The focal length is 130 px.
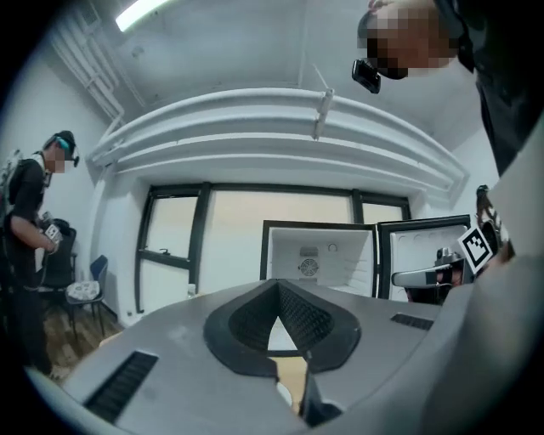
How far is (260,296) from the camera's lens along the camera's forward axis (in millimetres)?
84

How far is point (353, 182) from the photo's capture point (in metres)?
1.204

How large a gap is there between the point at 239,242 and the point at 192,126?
116.1 centimetres

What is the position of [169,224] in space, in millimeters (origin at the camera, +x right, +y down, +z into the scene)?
(-1306, 103, 1350)

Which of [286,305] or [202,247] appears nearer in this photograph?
[286,305]

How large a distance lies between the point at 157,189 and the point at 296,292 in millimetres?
2141

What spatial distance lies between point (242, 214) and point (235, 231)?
0.198m

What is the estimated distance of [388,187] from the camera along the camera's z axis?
120.4cm

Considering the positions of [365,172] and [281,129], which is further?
[365,172]

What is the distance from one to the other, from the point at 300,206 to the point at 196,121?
1.237 m

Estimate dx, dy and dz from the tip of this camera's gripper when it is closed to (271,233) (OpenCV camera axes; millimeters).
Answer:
(-16, 3, 315)

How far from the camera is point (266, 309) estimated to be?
89 mm

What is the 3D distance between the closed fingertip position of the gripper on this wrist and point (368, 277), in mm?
517

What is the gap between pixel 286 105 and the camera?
706mm

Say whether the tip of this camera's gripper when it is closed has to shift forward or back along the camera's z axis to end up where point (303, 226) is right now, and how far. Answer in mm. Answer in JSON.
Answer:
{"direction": "forward", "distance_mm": 315}

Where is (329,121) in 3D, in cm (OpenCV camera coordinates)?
(40.8, -69.9, 77.7)

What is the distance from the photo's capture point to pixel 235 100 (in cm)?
67.2

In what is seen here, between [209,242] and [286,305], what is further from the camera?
[209,242]

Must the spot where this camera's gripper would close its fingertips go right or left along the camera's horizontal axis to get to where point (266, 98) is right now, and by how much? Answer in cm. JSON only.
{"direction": "left", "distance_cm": 5.6}

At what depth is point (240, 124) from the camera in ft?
2.764

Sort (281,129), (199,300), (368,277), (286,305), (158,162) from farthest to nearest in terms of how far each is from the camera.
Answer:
(158,162) → (281,129) → (368,277) → (286,305) → (199,300)

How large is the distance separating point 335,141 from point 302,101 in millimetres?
481

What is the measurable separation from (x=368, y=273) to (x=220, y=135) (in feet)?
4.354

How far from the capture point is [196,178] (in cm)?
127.7

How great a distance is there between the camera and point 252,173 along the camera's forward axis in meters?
1.182

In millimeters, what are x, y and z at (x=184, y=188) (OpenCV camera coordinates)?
(-1116, -353, 1388)

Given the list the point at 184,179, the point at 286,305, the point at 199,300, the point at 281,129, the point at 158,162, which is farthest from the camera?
the point at 184,179
